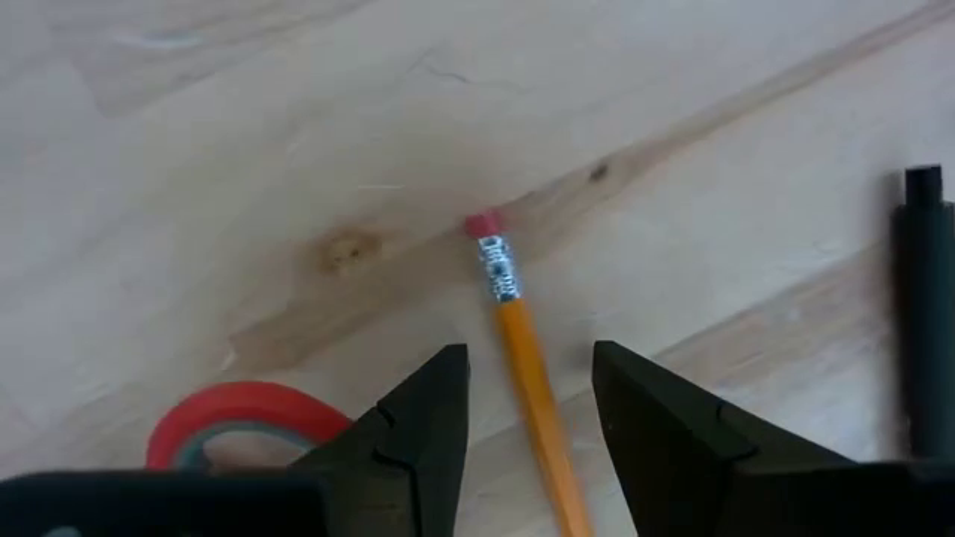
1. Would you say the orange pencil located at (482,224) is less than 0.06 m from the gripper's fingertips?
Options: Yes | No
Yes
